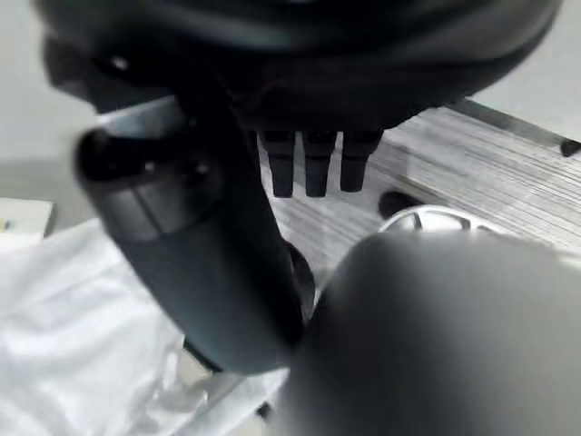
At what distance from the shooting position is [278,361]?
0.090 meters

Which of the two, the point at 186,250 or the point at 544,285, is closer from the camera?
the point at 186,250

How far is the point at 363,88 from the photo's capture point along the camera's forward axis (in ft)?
0.263

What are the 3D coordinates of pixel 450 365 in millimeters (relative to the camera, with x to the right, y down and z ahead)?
(43, 37, 73)

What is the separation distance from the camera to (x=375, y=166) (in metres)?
0.620

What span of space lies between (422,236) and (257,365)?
3.39 inches

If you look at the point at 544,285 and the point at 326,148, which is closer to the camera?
the point at 544,285

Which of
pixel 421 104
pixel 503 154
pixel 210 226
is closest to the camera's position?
pixel 210 226

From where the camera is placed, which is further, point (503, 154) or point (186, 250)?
point (503, 154)

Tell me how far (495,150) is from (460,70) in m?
0.581

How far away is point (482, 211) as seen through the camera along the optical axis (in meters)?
0.561

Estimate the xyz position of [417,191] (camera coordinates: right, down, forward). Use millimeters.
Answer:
(277, -79, 597)

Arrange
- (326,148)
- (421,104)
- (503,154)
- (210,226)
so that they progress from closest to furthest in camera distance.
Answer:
1. (210,226)
2. (421,104)
3. (326,148)
4. (503,154)

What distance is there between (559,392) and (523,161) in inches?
24.33

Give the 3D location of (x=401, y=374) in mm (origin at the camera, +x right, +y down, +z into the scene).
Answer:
(30, 40, 75)

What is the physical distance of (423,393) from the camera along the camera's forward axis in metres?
0.070

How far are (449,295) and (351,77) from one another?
0.245 feet

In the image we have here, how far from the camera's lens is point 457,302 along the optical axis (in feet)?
0.290

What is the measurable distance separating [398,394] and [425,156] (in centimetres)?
60.1

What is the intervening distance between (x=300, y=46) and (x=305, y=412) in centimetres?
9.8

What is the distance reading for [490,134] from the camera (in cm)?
53.6

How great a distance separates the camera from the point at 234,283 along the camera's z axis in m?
0.070

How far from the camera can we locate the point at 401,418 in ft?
0.222
